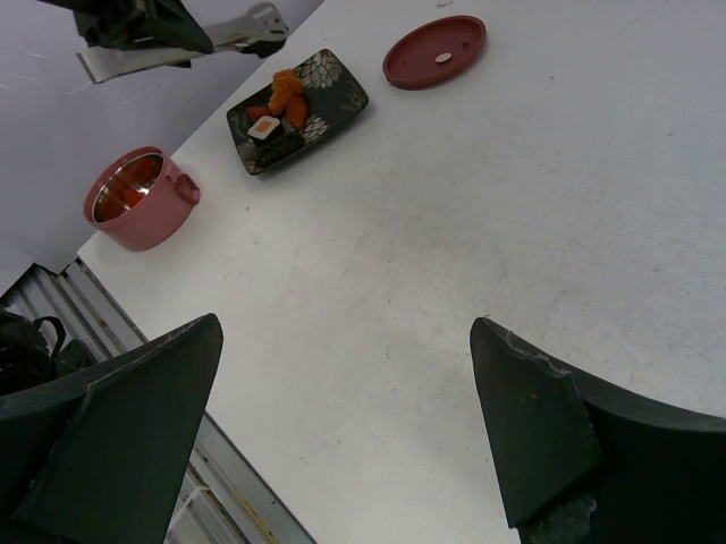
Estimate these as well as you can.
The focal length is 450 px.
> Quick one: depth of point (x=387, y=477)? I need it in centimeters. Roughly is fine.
36 cm
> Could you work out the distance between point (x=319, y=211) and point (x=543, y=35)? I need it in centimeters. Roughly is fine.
36 cm
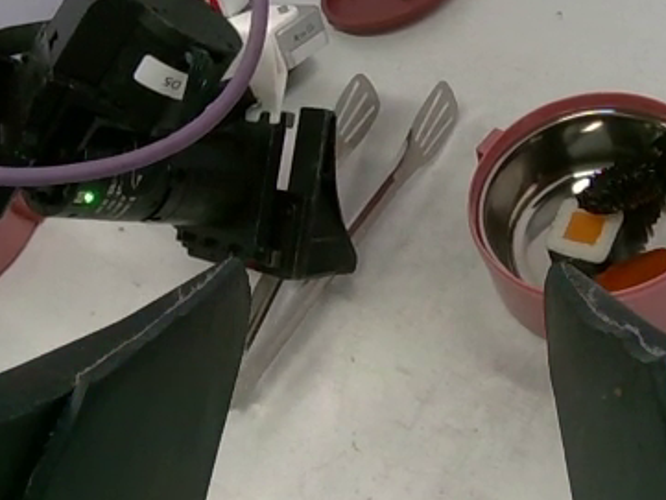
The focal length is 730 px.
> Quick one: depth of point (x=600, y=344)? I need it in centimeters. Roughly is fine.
11 cm
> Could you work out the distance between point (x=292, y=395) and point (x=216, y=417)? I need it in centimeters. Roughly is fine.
35 cm
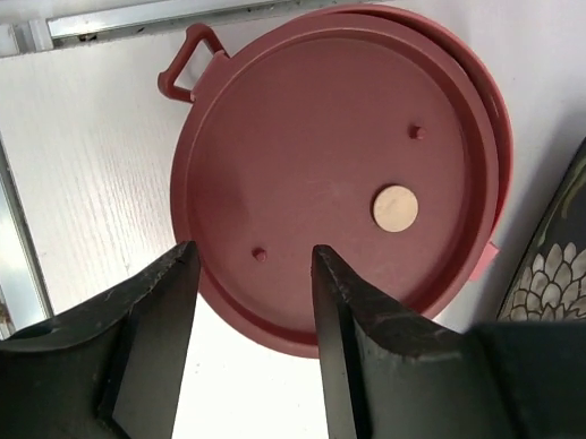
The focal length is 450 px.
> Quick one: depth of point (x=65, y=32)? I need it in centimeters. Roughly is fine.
23 cm
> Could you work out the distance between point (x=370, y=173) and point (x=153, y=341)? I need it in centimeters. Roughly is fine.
13 cm
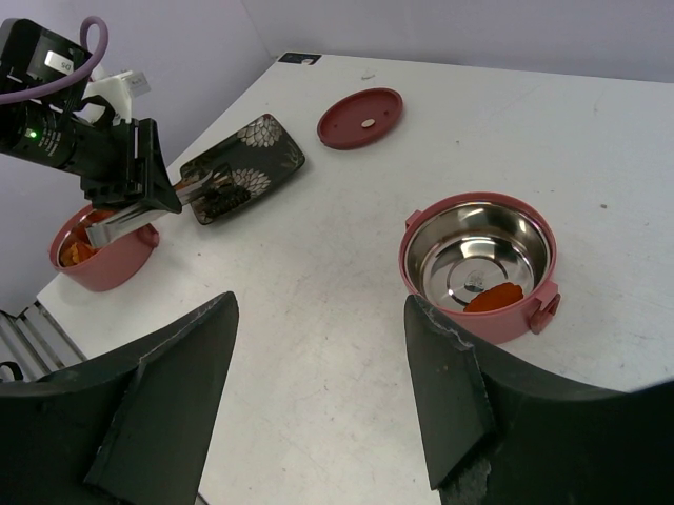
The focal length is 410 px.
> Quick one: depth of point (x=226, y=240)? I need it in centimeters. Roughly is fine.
62 cm
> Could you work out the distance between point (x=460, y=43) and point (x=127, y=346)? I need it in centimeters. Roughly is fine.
72 cm
